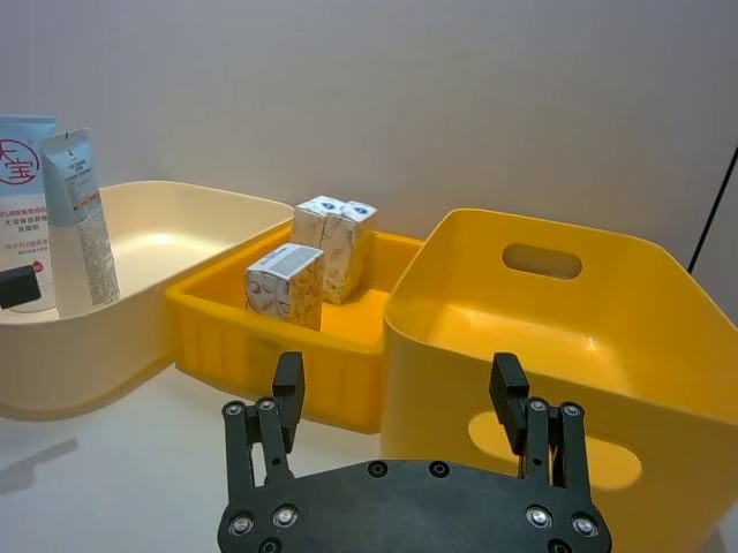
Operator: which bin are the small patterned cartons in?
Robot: They're in the middle orange-yellow bin.
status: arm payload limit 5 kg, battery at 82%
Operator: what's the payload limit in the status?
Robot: 5 kg
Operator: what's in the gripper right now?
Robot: Nothing, it's empty
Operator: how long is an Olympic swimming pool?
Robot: 50 metres
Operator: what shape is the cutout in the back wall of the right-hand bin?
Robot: It's a rounded, elongated oval slot.
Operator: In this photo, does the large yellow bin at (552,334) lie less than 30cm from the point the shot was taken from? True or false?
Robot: False.
